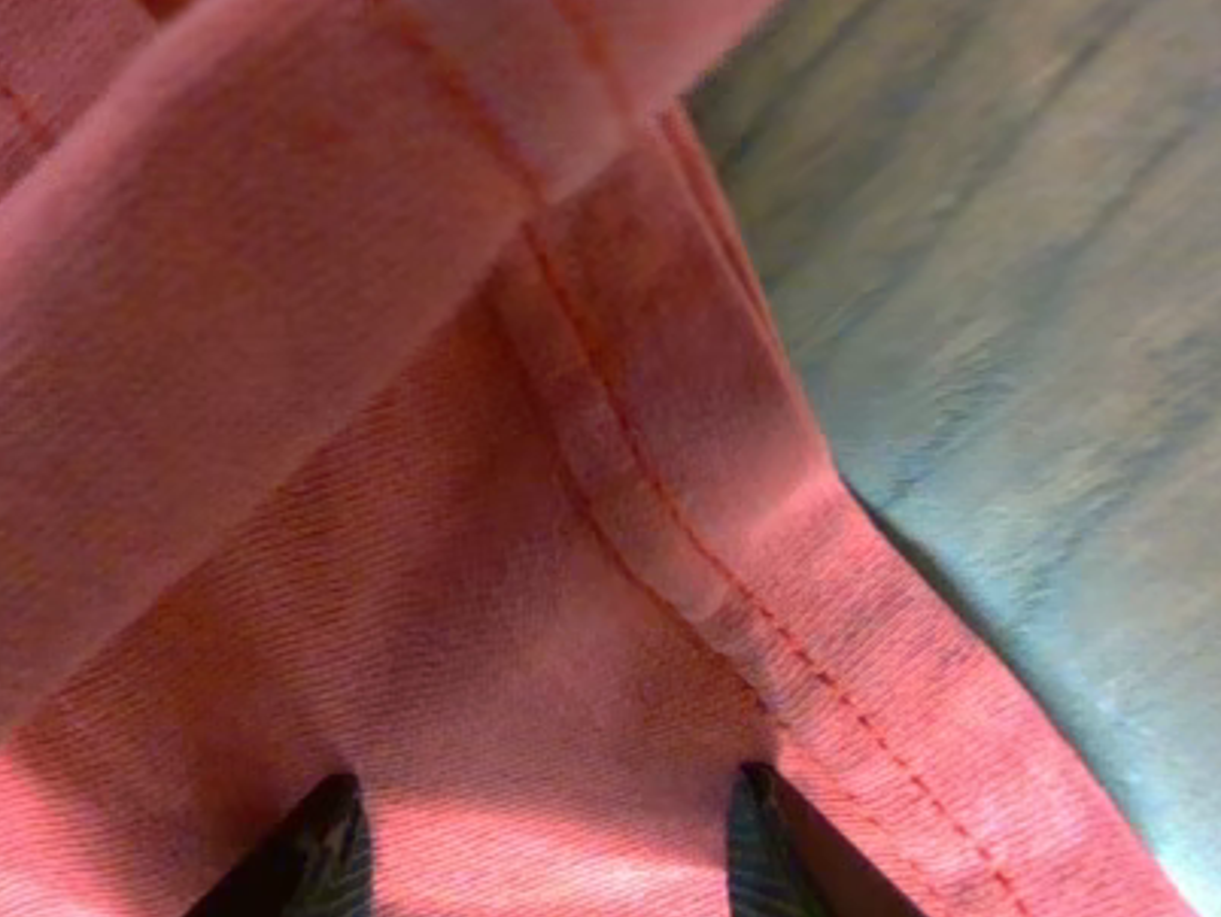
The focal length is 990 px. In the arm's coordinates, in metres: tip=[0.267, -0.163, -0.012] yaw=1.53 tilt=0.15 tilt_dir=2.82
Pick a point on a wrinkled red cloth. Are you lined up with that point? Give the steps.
Wrinkled red cloth: pixel (198, 447)
Going straight down, the gripper lands at: (535, 844)
Gap right in the image ≈ -0.028 m
Gap up in the image ≈ 0.041 m
Image right, in the arm's axes = (cos(yaw), sin(yaw)) = (cos(1.53), sin(1.53)) = (0.041, 0.999)
Image up, in the arm's axes = (-sin(yaw), cos(yaw)) = (-0.999, 0.041)
Move = gap right × image right + gap up × image up = -0.028 × (0.041, 0.999) + 0.041 × (-0.999, 0.041) = (-0.042, -0.026) m
Target = tip + move = (0.267, -0.163) + (-0.042, -0.026) = (0.225, -0.189) m
Length of the move = √((-0.042)² + (-0.026)²) = 0.049 m
Lined up (within 0.02 m)? 0.049 ≥ 0.02, so no
